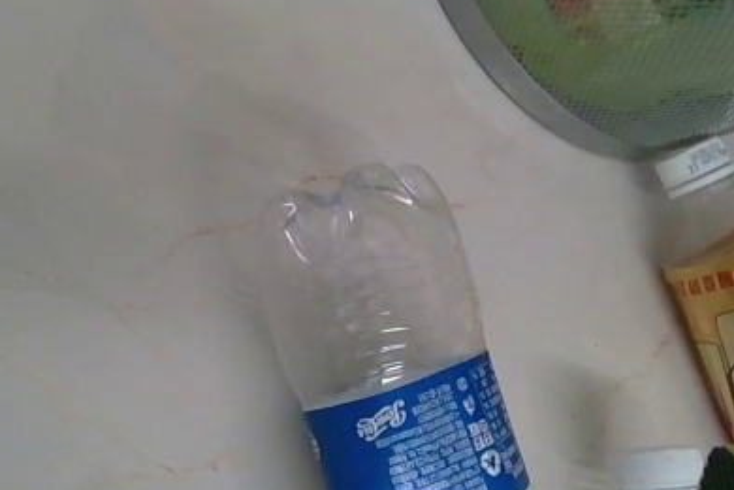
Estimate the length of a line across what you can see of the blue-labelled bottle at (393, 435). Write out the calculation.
Physical size ≈ 5.5 cm
Edge pixels: (320, 458), (502, 403)
Apparent size = sqrt((502 - 320)^2 + (458 - 403)^2) = 190 px
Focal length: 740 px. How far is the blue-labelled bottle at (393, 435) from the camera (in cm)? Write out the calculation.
Depth = focal length * physical size / apparent size = 740 * 5.5 / 190 = 21.4 cm
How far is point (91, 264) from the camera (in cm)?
22.1
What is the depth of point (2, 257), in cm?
20.9
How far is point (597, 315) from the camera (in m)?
0.319
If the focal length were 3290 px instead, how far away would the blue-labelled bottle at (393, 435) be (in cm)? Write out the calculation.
Depth = focal length * physical size / apparent size = 3290 * 5.5 / 190 = 95.2 cm
